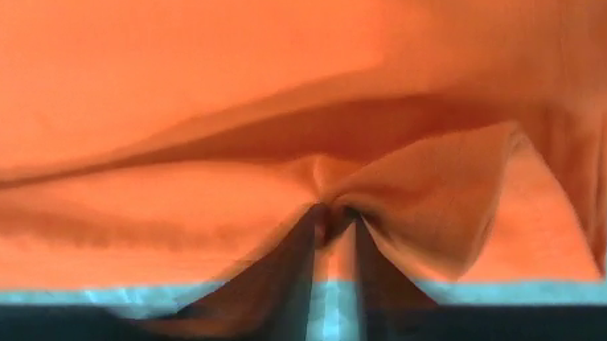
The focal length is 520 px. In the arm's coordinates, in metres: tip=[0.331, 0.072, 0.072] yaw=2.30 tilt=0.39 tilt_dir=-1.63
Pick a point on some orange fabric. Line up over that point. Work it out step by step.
Orange fabric: at (189, 38)
Going straight down, the gripper lands at: (354, 173)
Gap right in the picture ≈ -0.070 m
Gap up in the picture ≈ 0.028 m
Picture right, in the arm's axes = (cos(yaw), sin(yaw)) = (cos(2.30), sin(2.30)) = (-0.666, 0.746)
Picture up, in the arm's axes = (-sin(yaw), cos(yaw)) = (-0.746, -0.666)
Move = gap right · picture right + gap up · picture up = -0.070 · (-0.666, 0.746) + 0.028 · (-0.746, -0.666) = (0.026, -0.071) m
Target = tip + move = (0.331, 0.072) + (0.026, -0.071) = (0.357, 0.001) m
Length of the move = √(0.026² + (-0.071)²) = 0.076 m
Lined up before the move (within 0.02 m)? 0.076 ≥ 0.02, so no
